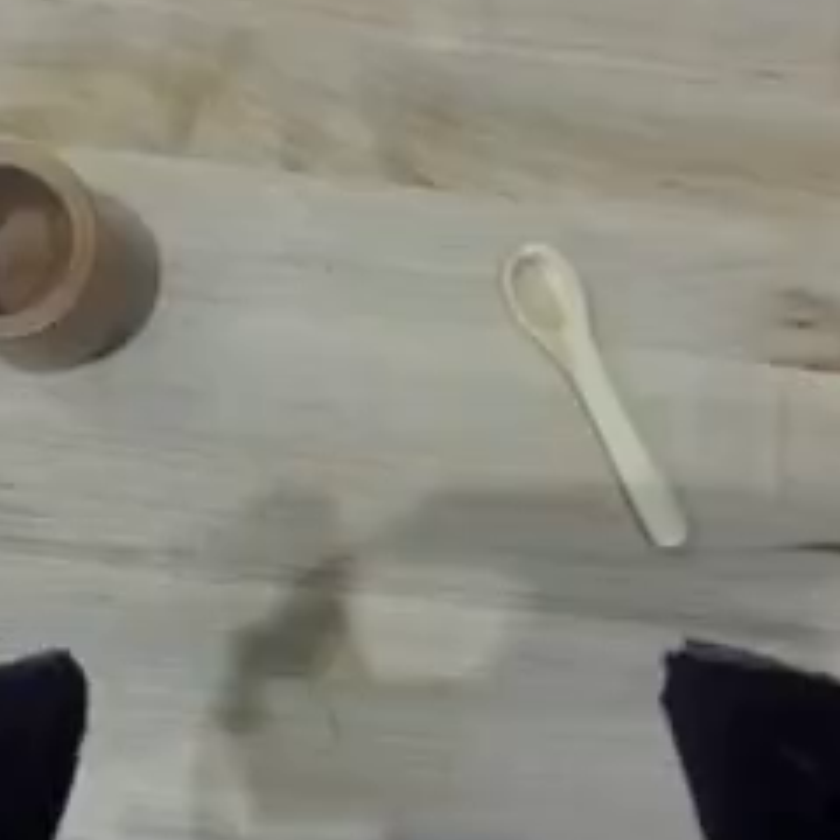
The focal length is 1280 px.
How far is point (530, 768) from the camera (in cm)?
42.9
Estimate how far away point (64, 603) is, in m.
0.426
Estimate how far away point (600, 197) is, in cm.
42.9
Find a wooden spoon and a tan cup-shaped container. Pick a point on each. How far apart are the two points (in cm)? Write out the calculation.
Wooden spoon: at (540, 285), depth ≈ 42.7 cm
Tan cup-shaped container: at (26, 253), depth ≈ 41.3 cm
Offset in the image plane ≈ 16.8 cm
Depth offset = 42.7 − 41.3 = 1.4 cm
Total distance = √(offset in the image plane² + depth offset²) = √(16.8² + 1.4²) = 16.9 cm
